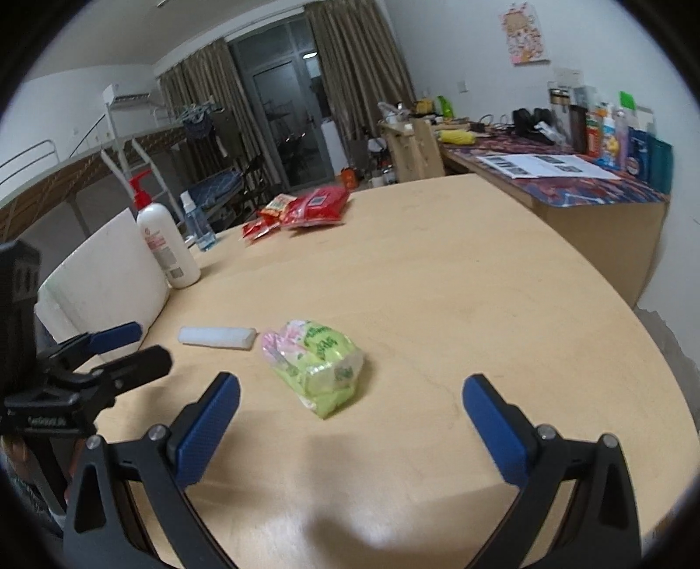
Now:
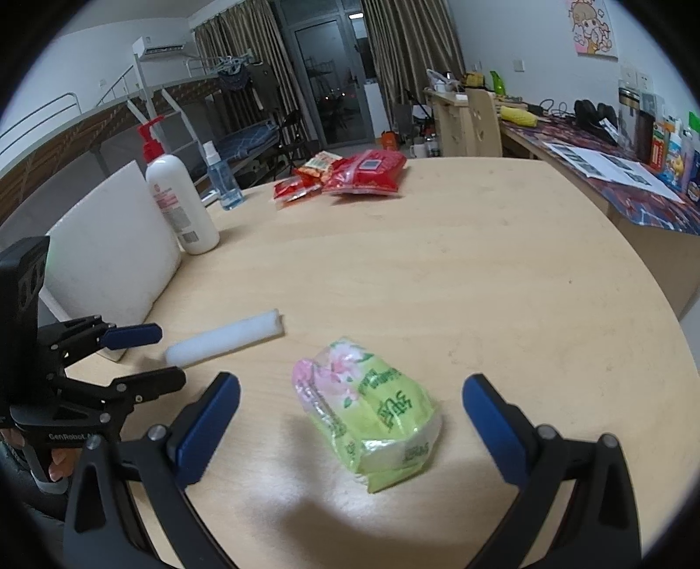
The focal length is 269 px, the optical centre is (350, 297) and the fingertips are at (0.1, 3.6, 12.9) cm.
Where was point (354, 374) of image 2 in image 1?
[301, 334]
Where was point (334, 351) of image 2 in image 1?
[289, 326]
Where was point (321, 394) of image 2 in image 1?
[281, 353]
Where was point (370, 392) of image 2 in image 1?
[310, 341]
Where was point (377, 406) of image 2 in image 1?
[315, 349]
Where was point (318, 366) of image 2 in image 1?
[278, 335]
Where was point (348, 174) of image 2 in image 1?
[299, 211]
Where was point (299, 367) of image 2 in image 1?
[265, 338]
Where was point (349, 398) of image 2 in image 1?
[301, 353]
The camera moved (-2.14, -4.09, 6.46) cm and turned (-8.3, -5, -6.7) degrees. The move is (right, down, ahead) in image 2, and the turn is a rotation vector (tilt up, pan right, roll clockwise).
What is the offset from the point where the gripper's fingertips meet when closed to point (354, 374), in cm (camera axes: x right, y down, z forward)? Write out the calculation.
In image 1: (301, 334)
Lens distortion: small
Without the rotation = (301, 334) rotated by (8.3, 5, 6.7) degrees = (324, 290)
Disparity in y = 290 - 374 = -84 px
Pixels from centre = 290 - 297 = -7 px
Depth = (focal length * move down - pixels from centre * move ahead) / disparity = (269 * (-4.09) - (-7) * 6.46) / (-84) = (-1100.21 - (-45.22)) / (-84) = -1054.99 / (-84) = 12.6 cm
Right of the camera = (x - centre x) * depth / focal length = (354 - 350) * 12.6 / 269 = 0.2 cm
Down from the camera = (y - centre y) * depth / focal length = (374 - 297) * 12.6 / 269 = 3.6 cm
From the fingertips = (right, down, depth) - fingertips = (0.2, 3.6, 12.6) - (0.1, 3.6, 12.9) = (0.1, 0.0, -0.3) cm
Between the fingers? yes
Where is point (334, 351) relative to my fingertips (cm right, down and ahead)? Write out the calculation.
In image 1: (289, 326)
Lens distortion: small
Without the rotation = (289, 326) rotated by (8.3, 5, 6.7) degrees = (313, 281)
Disparity in y = 281 - 351 = -70 px
Pixels from centre = 281 - 297 = -16 px
Depth = (focal length * move down - pixels from centre * move ahead) / disparity = (269 * (-4.09) - (-16) * 6.46) / (-70) = (-1100.21 - (-103.36)) / (-70) = -996.85 / (-70) = 14.2 cm
Right of the camera = (x - centre x) * depth / focal length = (334 - 350) * 14.2 / 269 = -0.8 cm
Down from the camera = (y - centre y) * depth / focal length = (351 - 297) * 14.2 / 269 = 2.9 cm
From the fingertips = (right, down, depth) - fingertips = (-0.8, 2.9, 14.2) - (0.1, 3.6, 12.9) = (-0.9, -0.7, 1.3) cm
Between the fingers? maybe
